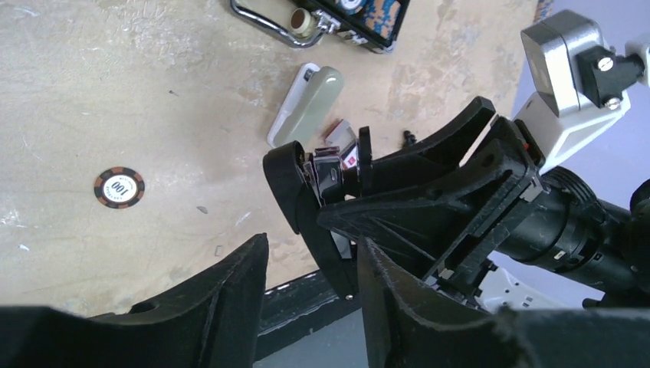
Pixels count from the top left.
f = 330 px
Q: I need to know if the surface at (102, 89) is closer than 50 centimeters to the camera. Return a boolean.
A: true
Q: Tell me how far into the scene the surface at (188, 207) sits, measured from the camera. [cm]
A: I'd estimate 34.8 centimeters.
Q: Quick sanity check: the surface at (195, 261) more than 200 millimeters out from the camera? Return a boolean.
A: true
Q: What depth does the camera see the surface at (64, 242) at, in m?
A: Somewhere near 0.289 meters.
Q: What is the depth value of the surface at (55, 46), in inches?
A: 9.7 inches from the camera.
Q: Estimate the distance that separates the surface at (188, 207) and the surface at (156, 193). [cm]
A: approx 3.5 centimeters
